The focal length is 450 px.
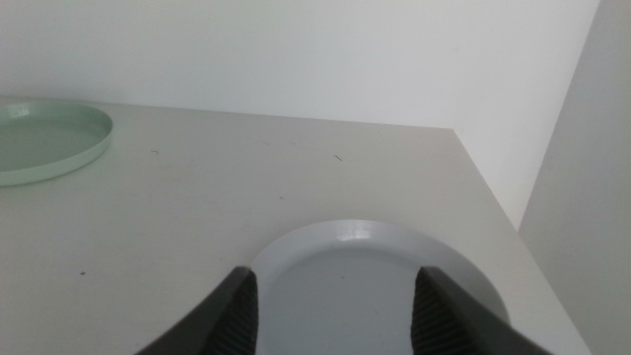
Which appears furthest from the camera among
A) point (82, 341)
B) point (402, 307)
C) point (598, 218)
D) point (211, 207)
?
point (598, 218)

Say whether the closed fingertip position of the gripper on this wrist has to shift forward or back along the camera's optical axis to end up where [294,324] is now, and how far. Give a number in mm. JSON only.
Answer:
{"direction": "forward", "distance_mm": 187}

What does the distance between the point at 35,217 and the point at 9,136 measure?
7.71 inches

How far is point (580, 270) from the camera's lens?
0.59 meters

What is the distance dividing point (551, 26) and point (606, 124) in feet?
0.48

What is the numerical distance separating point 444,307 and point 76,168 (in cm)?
48.3

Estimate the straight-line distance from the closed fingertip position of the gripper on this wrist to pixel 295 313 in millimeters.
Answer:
208

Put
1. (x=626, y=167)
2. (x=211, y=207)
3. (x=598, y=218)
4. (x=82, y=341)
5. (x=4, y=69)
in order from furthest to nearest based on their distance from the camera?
(x=4, y=69)
(x=598, y=218)
(x=626, y=167)
(x=211, y=207)
(x=82, y=341)

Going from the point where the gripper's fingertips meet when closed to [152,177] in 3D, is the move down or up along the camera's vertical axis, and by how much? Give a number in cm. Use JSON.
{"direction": "up", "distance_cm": 3.0}

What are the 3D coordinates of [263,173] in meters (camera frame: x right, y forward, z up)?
(-0.059, 0.506, 0.004)

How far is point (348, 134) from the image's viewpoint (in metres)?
0.62

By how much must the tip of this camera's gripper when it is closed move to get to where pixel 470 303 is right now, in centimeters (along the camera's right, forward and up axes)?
(2.6, -2.4, 0.5)

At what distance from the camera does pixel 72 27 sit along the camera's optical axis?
60.1 centimetres

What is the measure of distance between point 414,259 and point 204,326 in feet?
1.02

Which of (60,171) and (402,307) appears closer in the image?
(402,307)

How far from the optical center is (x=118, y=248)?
0.37 m

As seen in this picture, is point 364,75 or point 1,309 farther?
point 364,75

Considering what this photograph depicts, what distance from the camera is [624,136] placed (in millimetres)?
517

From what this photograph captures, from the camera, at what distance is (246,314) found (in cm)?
10.0

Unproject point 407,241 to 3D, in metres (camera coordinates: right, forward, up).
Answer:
(0.079, 0.382, -0.055)

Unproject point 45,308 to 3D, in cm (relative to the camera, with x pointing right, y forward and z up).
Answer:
(-18.7, 31.0, -9.1)

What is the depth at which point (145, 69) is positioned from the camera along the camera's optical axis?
24.72 inches

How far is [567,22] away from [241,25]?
0.43m

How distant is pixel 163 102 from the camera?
25.67 inches

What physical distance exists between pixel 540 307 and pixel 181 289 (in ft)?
0.90

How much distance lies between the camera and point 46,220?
0.40 meters

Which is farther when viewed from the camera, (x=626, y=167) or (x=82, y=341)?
(x=626, y=167)
